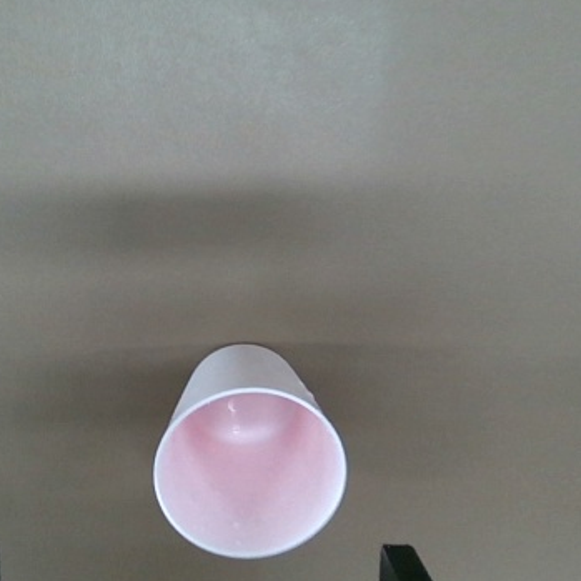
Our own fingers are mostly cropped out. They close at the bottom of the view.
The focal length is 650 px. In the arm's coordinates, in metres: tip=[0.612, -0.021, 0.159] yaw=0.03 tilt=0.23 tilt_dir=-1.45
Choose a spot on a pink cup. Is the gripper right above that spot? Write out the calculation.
Pink cup: pixel (248, 461)
Where the gripper would land: (201, 390)
Error right in the image ~ 0.020 m
Error up in the image ~ -0.064 m
Image right, in the arm's axes = (cos(yaw), sin(yaw)) = (cos(0.03), sin(0.03)) = (1.000, 0.030)
Image up, in the arm's axes = (-sin(yaw), cos(yaw)) = (-0.030, 1.000)
Move = error right * image right + error up * image up = 0.020 * (1.000, 0.030) + (-0.064) * (-0.030, 1.000) = (0.022, -0.063) m
New position = tip + move = (0.612, -0.021) + (0.022, -0.063) = (0.634, -0.084) m
Distance to move = sqrt(0.022**2 + (-0.063)**2) = 0.067 m
Lined up (within 0.02 m)? 0.067 >= 0.02, so no
